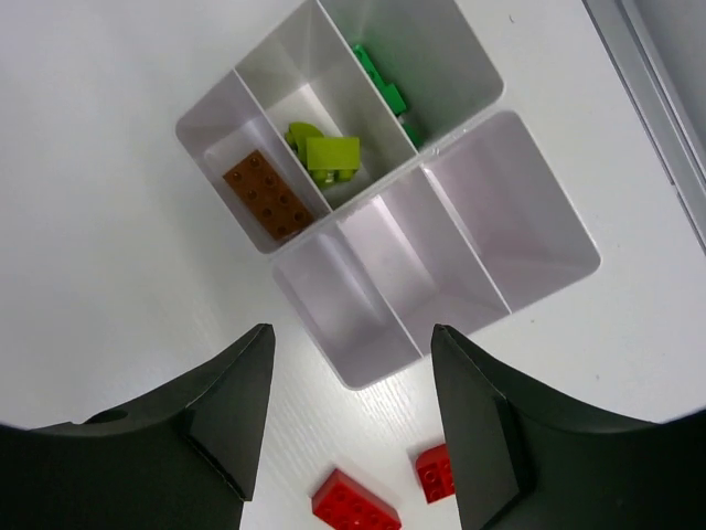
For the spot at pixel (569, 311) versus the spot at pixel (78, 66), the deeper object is the spot at pixel (569, 311).
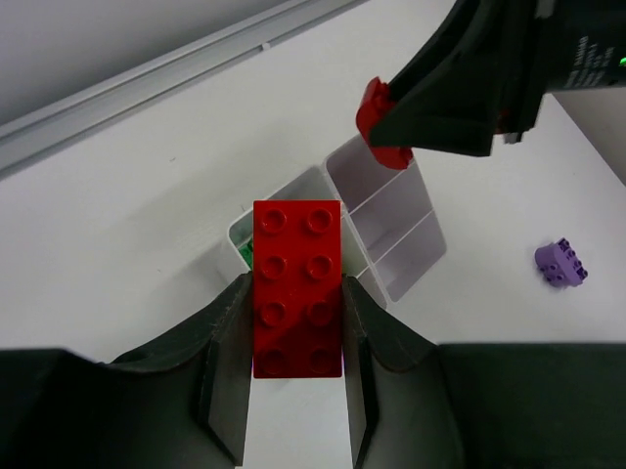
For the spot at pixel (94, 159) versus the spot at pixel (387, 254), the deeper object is the spot at pixel (387, 254).
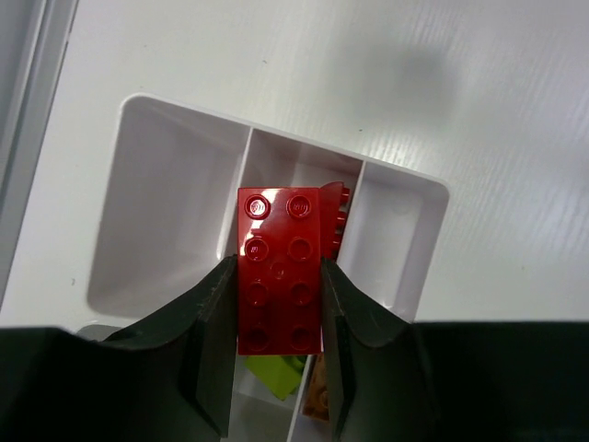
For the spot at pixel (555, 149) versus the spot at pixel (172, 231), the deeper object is the spot at pixel (555, 149).
